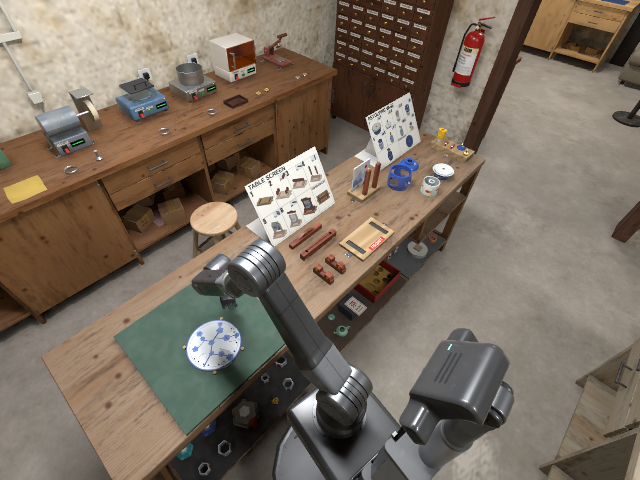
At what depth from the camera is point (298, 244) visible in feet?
5.19

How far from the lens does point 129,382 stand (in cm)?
116.3

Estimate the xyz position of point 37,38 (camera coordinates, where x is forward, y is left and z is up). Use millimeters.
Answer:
(1914, 1536, 1096)

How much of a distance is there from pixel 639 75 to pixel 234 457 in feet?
20.84

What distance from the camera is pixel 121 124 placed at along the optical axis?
7.257 feet

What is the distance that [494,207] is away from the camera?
3048 mm

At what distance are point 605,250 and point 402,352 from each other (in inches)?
76.33

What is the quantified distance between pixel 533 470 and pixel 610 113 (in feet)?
14.56

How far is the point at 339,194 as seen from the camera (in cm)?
183.6

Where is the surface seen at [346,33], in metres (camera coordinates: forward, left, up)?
(3.222, -0.243, 1.891)

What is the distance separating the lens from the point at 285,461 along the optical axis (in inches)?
59.73

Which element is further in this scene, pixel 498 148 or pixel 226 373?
pixel 498 148

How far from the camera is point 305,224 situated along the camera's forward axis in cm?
168.1

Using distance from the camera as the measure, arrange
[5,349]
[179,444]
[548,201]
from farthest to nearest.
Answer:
[548,201] → [5,349] → [179,444]

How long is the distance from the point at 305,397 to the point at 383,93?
9.644 feet

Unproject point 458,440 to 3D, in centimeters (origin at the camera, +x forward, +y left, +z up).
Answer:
(52.5, -20.7, -29.9)

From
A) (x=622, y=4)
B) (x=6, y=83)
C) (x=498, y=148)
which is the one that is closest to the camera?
(x=6, y=83)

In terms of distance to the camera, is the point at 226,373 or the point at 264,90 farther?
the point at 264,90

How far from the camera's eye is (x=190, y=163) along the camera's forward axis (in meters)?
2.32

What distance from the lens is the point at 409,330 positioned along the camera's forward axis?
2.23 metres

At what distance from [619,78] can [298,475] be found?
620.6 centimetres

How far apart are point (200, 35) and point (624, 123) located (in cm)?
466.7

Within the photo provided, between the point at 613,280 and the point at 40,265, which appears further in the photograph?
the point at 613,280
